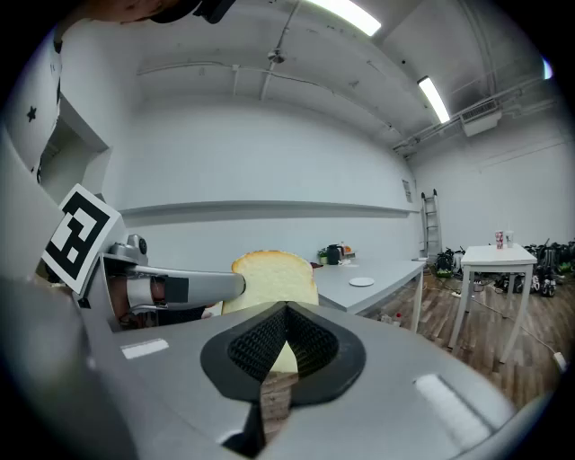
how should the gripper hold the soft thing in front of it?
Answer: pinch it lightly by the edge so it doesn't squash or tear.
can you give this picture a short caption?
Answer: robot gripper near a slice of bread
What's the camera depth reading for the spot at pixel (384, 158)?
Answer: About 231 centimeters.
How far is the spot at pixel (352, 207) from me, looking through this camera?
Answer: 192 centimeters.
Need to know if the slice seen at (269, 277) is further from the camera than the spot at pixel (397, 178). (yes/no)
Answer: no
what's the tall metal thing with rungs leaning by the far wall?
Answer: a ladder
